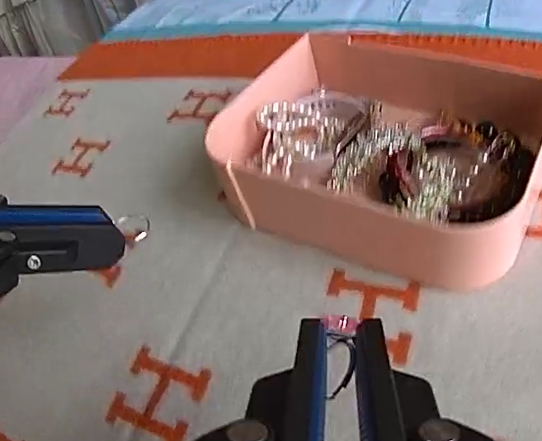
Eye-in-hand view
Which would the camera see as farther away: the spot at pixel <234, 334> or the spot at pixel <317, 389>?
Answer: The spot at pixel <234, 334>
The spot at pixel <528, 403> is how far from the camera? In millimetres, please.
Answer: 179 mm
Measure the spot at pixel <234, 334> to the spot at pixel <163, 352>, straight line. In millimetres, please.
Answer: 39 mm
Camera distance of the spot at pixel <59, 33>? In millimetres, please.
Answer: 1531 mm
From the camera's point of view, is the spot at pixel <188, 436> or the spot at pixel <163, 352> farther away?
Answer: The spot at pixel <163, 352>
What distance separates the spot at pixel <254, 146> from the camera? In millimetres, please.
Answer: 309 mm
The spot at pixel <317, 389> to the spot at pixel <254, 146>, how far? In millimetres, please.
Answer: 232 mm
